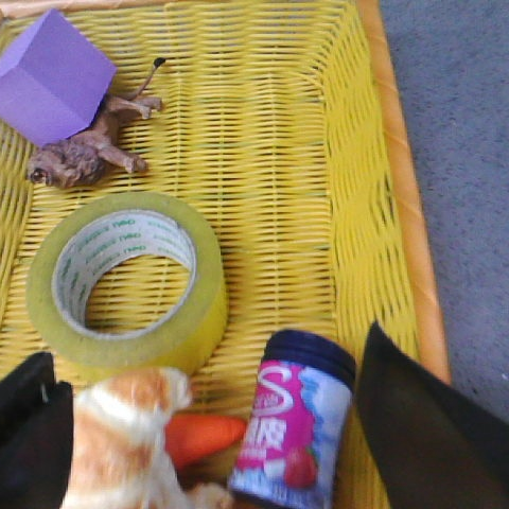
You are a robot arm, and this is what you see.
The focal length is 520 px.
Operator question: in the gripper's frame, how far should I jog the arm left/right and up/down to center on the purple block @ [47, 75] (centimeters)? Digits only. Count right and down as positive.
-10.3, -5.3
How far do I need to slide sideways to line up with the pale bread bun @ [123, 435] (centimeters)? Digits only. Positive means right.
-3.5
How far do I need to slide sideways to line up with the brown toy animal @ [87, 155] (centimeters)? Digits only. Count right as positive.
-8.1
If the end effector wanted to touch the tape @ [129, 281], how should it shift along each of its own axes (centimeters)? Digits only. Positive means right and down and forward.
-5.1, 7.5, 21.6
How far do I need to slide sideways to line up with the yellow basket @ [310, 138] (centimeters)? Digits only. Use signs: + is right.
7.4
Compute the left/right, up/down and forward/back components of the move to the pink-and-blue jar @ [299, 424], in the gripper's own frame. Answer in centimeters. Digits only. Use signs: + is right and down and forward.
4.2, 9.2, 9.8
